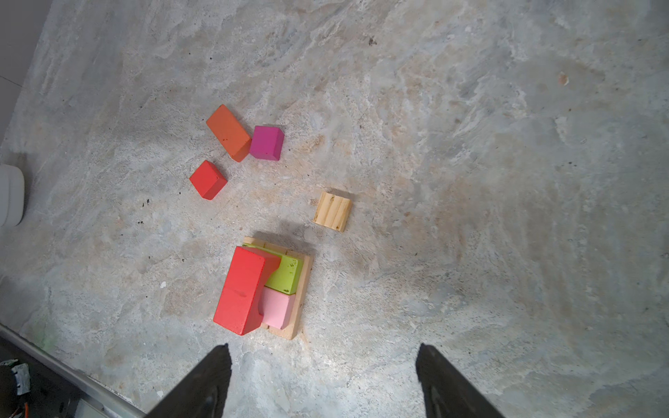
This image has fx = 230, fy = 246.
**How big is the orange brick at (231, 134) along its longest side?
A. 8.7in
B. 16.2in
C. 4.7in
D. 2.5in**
D. 2.5in

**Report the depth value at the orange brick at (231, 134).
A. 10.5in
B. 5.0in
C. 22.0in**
A. 10.5in

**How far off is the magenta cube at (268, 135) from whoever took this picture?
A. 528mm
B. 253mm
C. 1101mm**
B. 253mm

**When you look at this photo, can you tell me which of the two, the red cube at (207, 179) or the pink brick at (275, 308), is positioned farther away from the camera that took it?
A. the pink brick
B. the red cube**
B. the red cube

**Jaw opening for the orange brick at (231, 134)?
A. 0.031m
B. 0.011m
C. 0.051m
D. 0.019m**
A. 0.031m

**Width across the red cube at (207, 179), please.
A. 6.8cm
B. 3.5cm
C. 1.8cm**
B. 3.5cm

